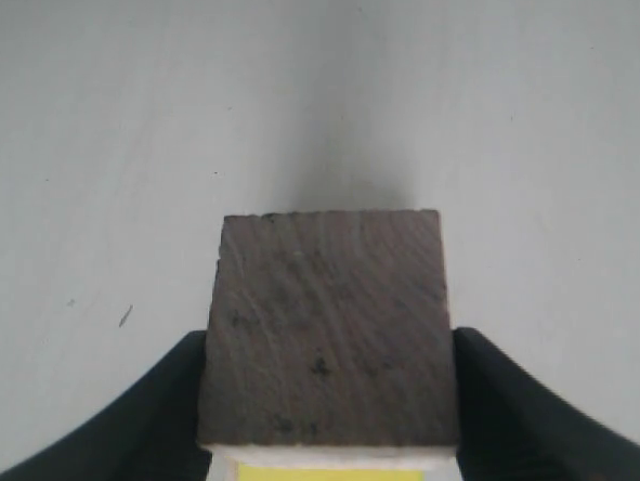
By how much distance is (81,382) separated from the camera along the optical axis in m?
0.31

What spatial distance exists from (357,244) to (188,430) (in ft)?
0.16

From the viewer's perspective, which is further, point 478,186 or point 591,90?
point 591,90

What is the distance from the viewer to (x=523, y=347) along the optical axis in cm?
35.4

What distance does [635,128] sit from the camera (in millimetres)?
445

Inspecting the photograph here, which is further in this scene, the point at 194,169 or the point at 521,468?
the point at 194,169

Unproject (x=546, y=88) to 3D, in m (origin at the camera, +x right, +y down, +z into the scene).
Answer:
(0.192, -0.129, 0.449)

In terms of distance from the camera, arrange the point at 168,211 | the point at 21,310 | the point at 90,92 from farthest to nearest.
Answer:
the point at 90,92 > the point at 168,211 > the point at 21,310

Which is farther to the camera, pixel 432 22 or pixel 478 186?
pixel 432 22

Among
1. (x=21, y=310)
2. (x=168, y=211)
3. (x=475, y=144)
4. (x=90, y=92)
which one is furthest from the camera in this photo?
(x=475, y=144)

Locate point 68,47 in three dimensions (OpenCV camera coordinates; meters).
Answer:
(-0.186, -0.144, 0.397)

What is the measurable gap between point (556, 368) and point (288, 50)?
1.001 ft

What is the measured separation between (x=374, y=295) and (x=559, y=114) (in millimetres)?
398

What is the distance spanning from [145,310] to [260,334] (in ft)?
0.79

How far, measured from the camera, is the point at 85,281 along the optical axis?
33.0 centimetres

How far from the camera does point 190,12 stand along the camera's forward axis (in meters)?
0.43

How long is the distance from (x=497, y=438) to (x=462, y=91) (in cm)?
38.8

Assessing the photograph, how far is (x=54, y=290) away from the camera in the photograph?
1.067 feet

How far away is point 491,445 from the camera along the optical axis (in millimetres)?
92

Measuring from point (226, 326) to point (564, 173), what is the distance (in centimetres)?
37.8

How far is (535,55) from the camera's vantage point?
1.516 feet

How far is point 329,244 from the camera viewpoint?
0.12m

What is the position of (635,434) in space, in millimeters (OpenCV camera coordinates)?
(198, 122, 342)
